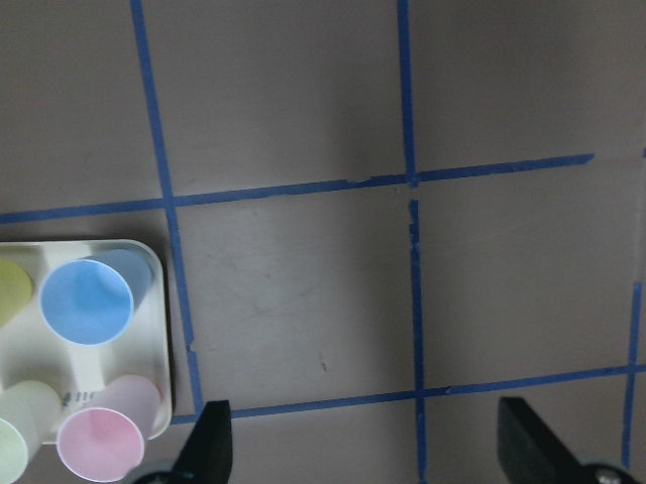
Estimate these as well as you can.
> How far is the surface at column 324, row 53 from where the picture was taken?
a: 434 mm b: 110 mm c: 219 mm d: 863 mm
a
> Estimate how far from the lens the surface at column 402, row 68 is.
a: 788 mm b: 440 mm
b
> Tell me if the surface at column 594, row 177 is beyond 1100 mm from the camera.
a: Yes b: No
b
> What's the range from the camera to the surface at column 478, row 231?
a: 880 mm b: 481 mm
b
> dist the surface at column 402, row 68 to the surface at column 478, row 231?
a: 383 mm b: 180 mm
b
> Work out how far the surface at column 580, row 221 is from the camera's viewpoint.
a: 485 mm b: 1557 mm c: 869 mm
a
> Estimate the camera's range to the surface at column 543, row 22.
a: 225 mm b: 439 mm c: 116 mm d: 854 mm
b
